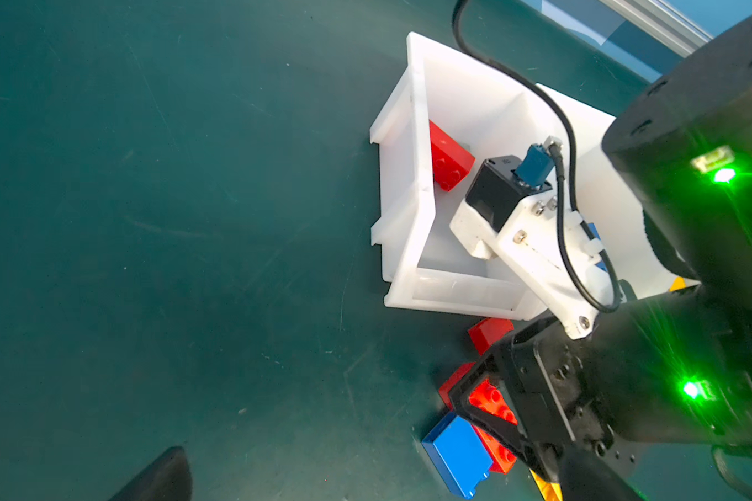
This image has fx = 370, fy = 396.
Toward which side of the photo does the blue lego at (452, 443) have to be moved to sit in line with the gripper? left
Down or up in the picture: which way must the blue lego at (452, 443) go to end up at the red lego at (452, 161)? up
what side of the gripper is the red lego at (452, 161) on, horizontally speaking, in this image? right
